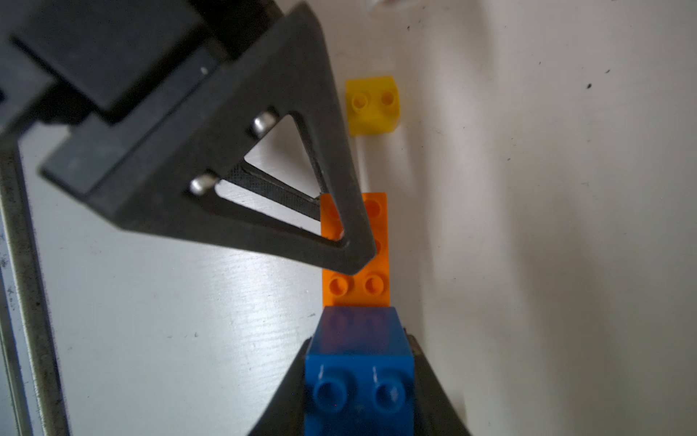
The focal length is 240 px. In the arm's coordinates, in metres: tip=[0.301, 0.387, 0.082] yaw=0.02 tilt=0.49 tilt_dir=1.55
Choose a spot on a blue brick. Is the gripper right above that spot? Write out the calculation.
Blue brick: pixel (358, 351)
Going straight down, the gripper lands at: (351, 354)
Error right in the picture ≈ 0.001 m
Error up in the picture ≈ 0.011 m
Picture right, in the arm's axes = (cos(yaw), sin(yaw)) = (cos(0.02), sin(0.02)) = (1.000, 0.020)
Picture up, in the arm's axes = (-sin(yaw), cos(yaw)) = (-0.020, 1.000)
Move = error right * picture right + error up * picture up = 0.001 * (1.000, 0.020) + 0.011 * (-0.020, 1.000) = (0.001, 0.011) m
Goal = tip + move = (0.301, 0.387) + (0.001, 0.011) = (0.302, 0.398) m
Length of the move = sqrt(0.001^2 + 0.011^2) = 0.011 m
Lined up (within 0.02 m)? 0.011 < 0.02, so yes
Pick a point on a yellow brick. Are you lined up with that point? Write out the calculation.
Yellow brick: pixel (374, 106)
Going straight down, the gripper lands at: (351, 354)
Error right in the picture ≈ 0.013 m
Error up in the picture ≈ 0.113 m
Picture right, in the arm's axes = (cos(yaw), sin(yaw)) = (cos(0.02), sin(0.02)) = (1.000, 0.020)
Picture up, in the arm's axes = (-sin(yaw), cos(yaw)) = (-0.020, 1.000)
Move = error right * picture right + error up * picture up = 0.013 * (1.000, 0.020) + 0.113 * (-0.020, 1.000) = (0.011, 0.113) m
Goal = tip + move = (0.301, 0.387) + (0.011, 0.113) = (0.312, 0.500) m
Length of the move = sqrt(0.011^2 + 0.113^2) = 0.114 m
Lined up (within 0.02 m)? 0.114 >= 0.02, so no
